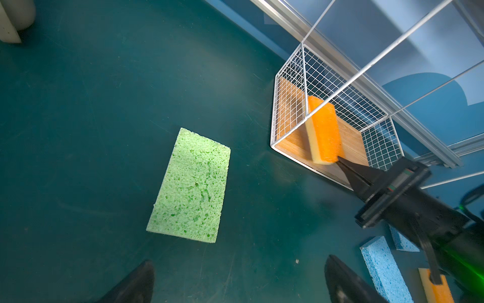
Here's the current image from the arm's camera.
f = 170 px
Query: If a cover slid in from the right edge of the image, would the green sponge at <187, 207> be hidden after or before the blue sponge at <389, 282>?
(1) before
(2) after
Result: (2) after
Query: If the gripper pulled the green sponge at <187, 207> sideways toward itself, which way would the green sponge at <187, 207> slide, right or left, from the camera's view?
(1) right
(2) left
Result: (1) right
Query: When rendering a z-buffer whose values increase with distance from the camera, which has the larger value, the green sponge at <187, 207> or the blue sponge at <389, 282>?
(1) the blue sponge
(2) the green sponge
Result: (1) the blue sponge
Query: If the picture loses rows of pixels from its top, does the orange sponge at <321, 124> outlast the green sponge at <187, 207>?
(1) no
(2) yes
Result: (1) no
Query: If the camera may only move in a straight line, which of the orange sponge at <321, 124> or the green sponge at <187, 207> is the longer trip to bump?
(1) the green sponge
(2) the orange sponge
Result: (2) the orange sponge
